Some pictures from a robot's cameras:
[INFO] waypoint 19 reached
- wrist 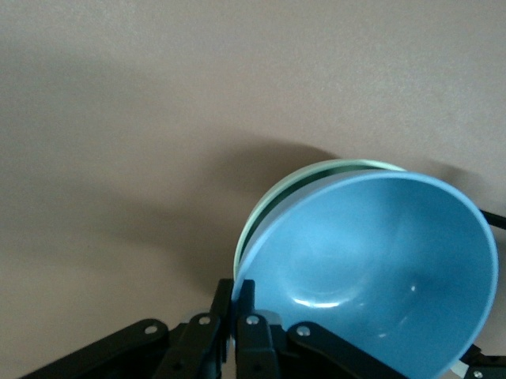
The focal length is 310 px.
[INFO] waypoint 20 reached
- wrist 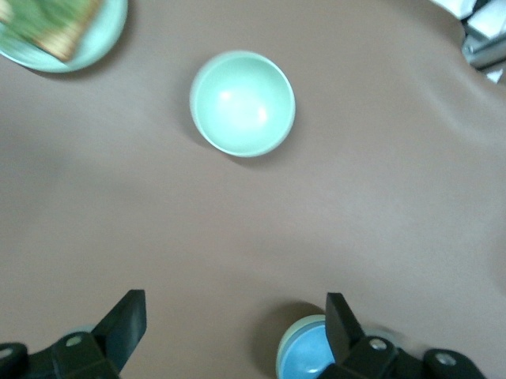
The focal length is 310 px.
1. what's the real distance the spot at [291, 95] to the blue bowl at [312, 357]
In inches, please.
15.7 inches
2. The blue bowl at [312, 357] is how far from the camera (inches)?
18.9 inches
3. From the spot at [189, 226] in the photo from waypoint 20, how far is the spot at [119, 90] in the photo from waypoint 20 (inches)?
8.8 inches
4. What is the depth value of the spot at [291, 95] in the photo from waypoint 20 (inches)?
16.1 inches
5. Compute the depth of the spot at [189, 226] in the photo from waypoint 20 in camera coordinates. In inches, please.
18.2 inches
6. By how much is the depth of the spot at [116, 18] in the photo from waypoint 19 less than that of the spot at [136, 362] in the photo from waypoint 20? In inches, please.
11.3 inches
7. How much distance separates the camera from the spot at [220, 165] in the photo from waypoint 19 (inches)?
8.4 inches
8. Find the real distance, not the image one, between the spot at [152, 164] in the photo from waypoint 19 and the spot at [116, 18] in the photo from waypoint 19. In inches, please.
3.5 inches
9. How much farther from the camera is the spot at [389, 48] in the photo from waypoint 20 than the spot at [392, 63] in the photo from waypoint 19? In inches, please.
10.9 inches
